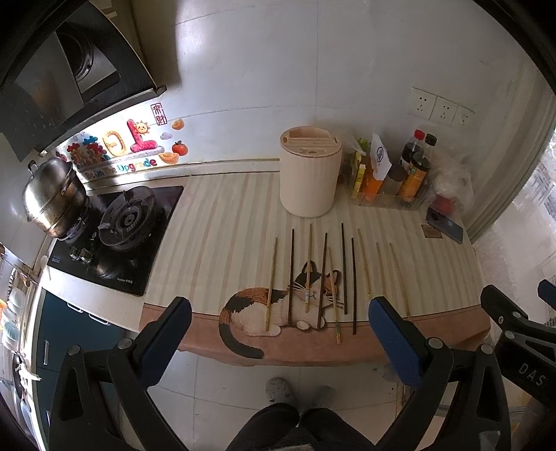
**What depth would a depth sensor at the camera report for the cream cylindrical utensil holder @ [309, 172]? Use a full sentence.**
The scene depth at the cream cylindrical utensil holder @ [309, 172] is 18.1 inches.

**From the camera, how far is the spot at pixel [107, 236]? Use a full sentence.**
From the lens, the spot at pixel [107, 236] is about 21.6 inches away.

**Straight-line distance, the cream cylindrical utensil holder @ [309, 172] to the gas stove @ [125, 222]? Use a full sentence.**
The straight-line distance between the cream cylindrical utensil holder @ [309, 172] and the gas stove @ [125, 222] is 24.7 inches.

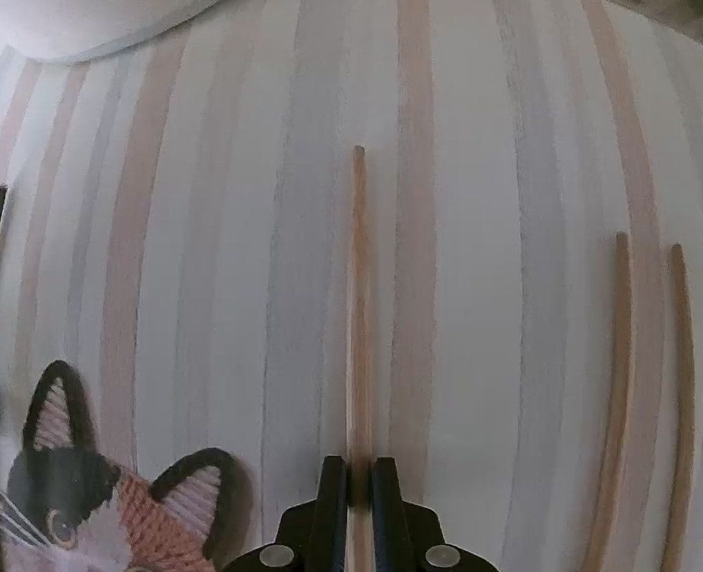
**What depth would a depth sensor at the camera report for the knitted calico cat-face mat @ [114, 515]? Use a full sentence.**
The scene depth at the knitted calico cat-face mat @ [114, 515] is 4.7 inches.

**From the camera, how far is the pastel striped tablecloth @ [503, 162]? Use a full sentence.**
From the lens, the pastel striped tablecloth @ [503, 162] is about 5.5 inches away.

**Straight-line distance, the spot at pixel [309, 33] to the pastel striped tablecloth @ [503, 162]? Use a full sentence.**
The straight-line distance between the spot at pixel [309, 33] and the pastel striped tablecloth @ [503, 162] is 3.5 inches.

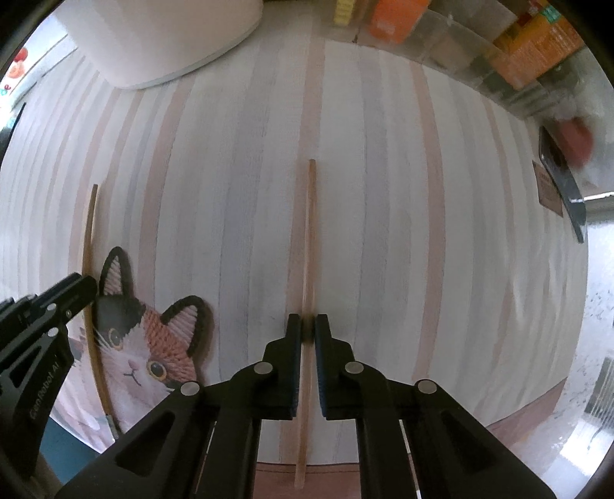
**What depth would a depth sensor at the camera report for the spot at pixel [500, 186]? Use a full sentence.**
The scene depth at the spot at pixel [500, 186] is 5.9 inches.

**From the camera, how far is the cat mat @ [146, 352]? Use a full sentence.**
From the lens, the cat mat @ [146, 352] is about 4.9 inches away.

**Straight-line distance, the spot at pixel [500, 186] to the spot at pixel [255, 85]? Use a full sentence.**
The straight-line distance between the spot at pixel [500, 186] and the spot at pixel [255, 85] is 8.5 inches.

